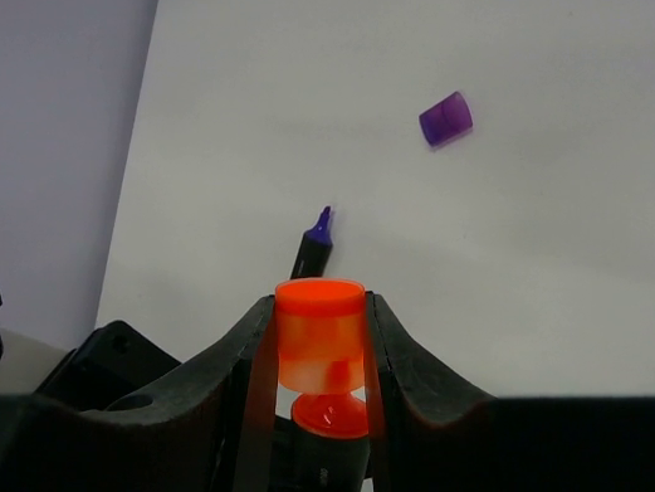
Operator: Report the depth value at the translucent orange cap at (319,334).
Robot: about 13.5cm
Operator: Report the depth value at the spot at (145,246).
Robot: about 60.1cm
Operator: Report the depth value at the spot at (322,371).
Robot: about 13.9cm
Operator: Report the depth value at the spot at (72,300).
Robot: about 68.2cm
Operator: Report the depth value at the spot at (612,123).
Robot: about 26.3cm
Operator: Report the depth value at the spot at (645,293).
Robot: about 24.5cm
